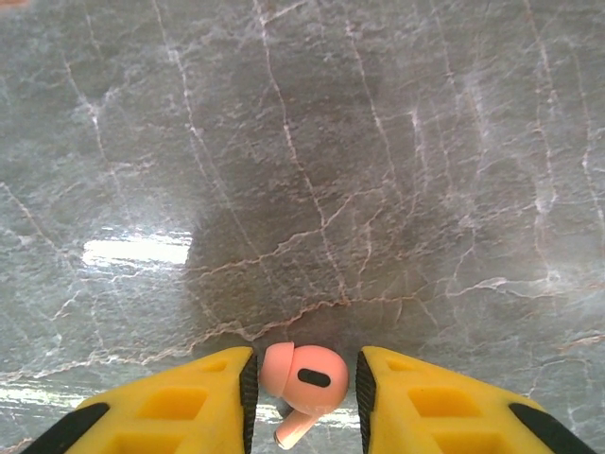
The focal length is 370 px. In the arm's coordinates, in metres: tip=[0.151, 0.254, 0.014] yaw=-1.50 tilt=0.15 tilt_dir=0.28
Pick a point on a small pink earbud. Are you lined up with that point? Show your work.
Small pink earbud: pixel (307, 375)
Going straight down, the gripper lands at: (307, 363)
Error right in the picture: about 0.001 m
Error up in the picture: about 0.002 m
Picture right, in the arm's axes = (cos(yaw), sin(yaw)) = (cos(-1.50), sin(-1.50)) = (0.071, -0.997)
Picture up, in the arm's axes = (-sin(yaw), cos(yaw)) = (0.997, 0.071)
Move = error right * picture right + error up * picture up = 0.001 * (0.071, -0.997) + 0.002 * (0.997, 0.071) = (0.002, -0.001) m
Goal = tip + move = (0.151, 0.254) + (0.002, -0.001) = (0.153, 0.253) m
Length of the move = sqrt(0.002^2 + (-0.001)^2) = 0.002 m
Lined up (within 0.02 m)? 0.002 < 0.02, so yes
